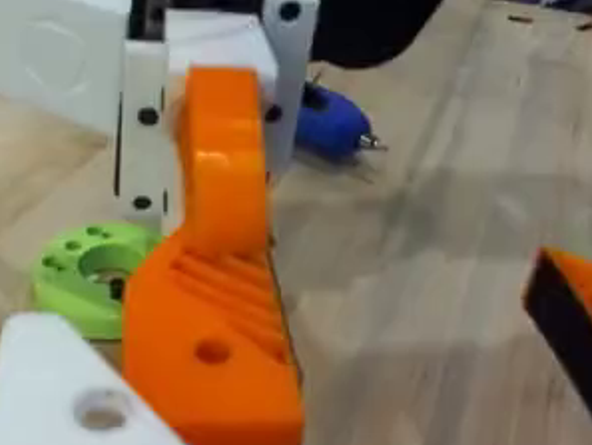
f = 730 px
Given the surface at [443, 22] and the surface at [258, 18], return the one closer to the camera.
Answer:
the surface at [258, 18]
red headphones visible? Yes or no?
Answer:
no
